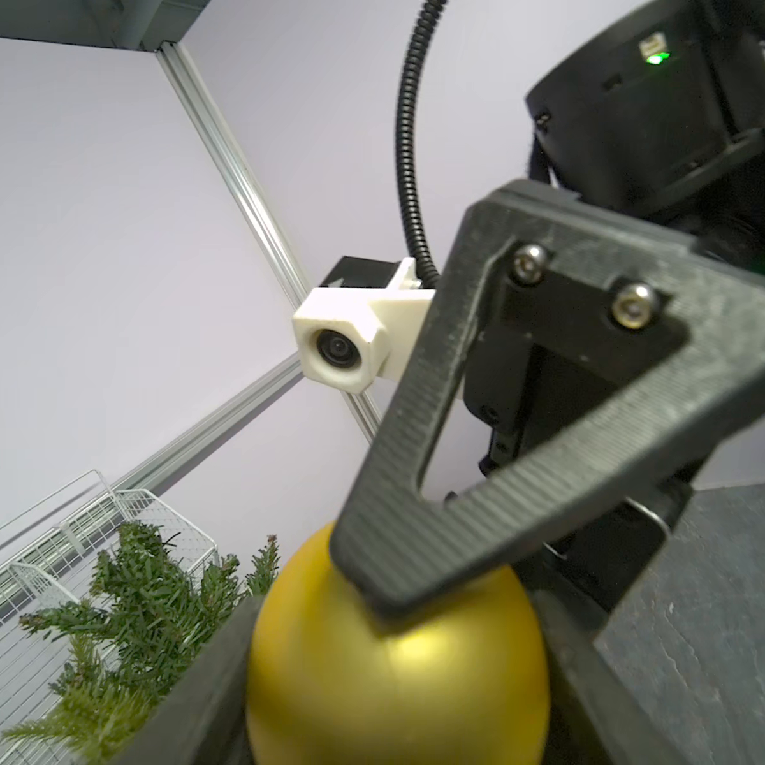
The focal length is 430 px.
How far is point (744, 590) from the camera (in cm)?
45.9
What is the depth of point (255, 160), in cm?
77.5
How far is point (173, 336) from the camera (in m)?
0.65
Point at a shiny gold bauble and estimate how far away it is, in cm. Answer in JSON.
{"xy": [432, 689], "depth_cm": 6.7}
